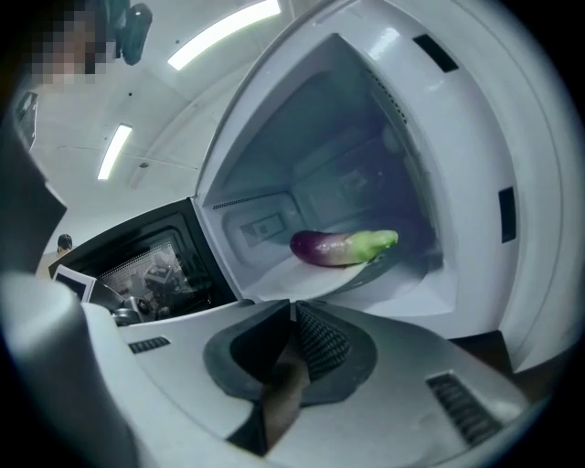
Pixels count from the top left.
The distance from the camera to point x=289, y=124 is 0.12 meters.
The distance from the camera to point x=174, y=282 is 0.19 meters.
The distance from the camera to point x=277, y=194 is 0.36 meters.
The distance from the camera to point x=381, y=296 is 0.10 meters.
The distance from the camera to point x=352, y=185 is 0.30 meters.
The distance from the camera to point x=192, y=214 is 0.22 meters.
